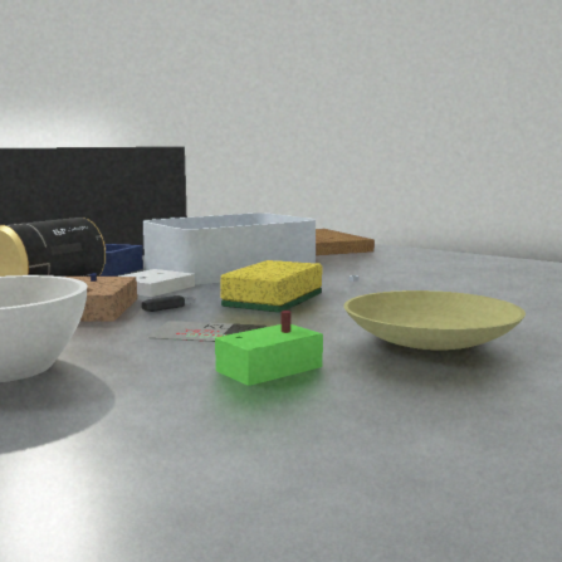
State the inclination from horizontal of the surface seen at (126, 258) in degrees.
90
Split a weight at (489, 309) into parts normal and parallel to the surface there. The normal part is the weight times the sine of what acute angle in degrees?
43
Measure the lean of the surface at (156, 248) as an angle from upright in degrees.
0
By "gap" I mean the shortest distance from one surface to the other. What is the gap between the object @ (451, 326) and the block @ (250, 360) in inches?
1.8
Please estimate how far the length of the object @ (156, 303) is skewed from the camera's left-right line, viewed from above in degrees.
38
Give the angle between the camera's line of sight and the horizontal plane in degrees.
11
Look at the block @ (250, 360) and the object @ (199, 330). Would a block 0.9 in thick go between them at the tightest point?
Yes
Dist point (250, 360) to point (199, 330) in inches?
5.5
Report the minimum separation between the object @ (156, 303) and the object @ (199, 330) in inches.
1.7
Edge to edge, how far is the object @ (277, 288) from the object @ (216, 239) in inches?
2.3
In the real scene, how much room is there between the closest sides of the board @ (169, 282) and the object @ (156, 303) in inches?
1.9
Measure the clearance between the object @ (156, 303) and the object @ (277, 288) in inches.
1.0
